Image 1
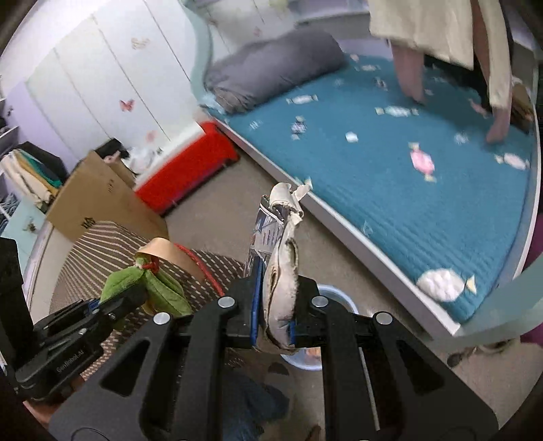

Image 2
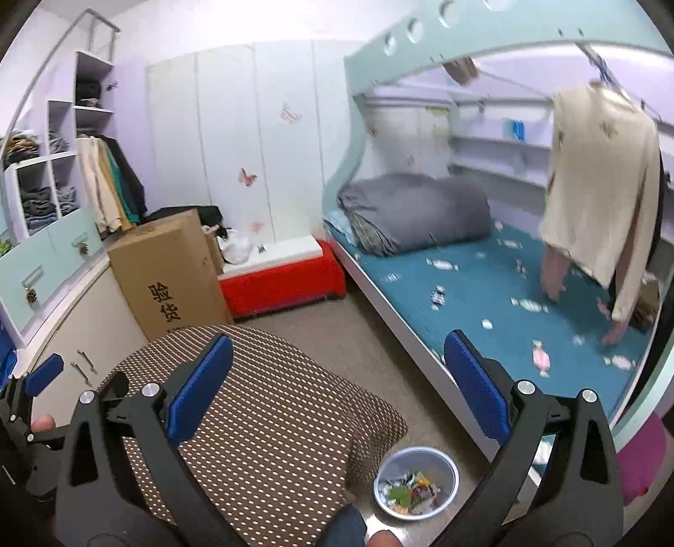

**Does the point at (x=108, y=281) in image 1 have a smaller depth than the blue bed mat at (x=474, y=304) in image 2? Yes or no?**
Yes

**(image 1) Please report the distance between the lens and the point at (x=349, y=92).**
Approximately 0.870 metres

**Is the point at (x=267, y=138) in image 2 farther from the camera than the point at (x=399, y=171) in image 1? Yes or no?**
Yes

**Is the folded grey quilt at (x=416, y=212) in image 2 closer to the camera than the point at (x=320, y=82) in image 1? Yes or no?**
No

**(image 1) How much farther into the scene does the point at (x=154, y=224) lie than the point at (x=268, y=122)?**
Approximately 0.386 metres

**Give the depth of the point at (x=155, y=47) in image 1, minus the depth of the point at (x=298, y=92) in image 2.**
-0.396 metres

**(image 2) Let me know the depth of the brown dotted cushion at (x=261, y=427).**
Approximately 0.348 metres

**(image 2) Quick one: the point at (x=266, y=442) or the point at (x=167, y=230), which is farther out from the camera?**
The point at (x=167, y=230)

